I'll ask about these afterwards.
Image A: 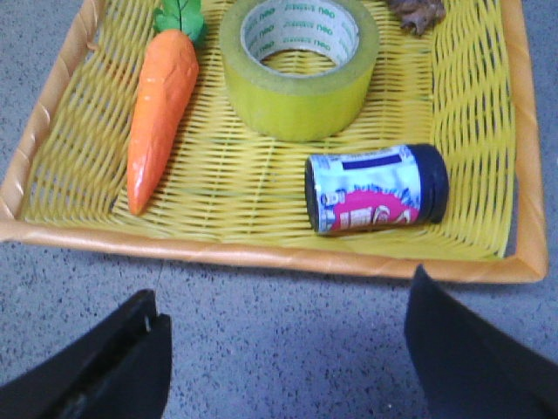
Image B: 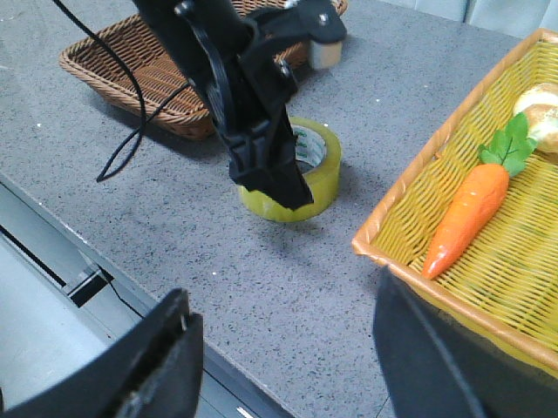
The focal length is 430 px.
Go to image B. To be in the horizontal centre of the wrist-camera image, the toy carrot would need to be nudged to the left.
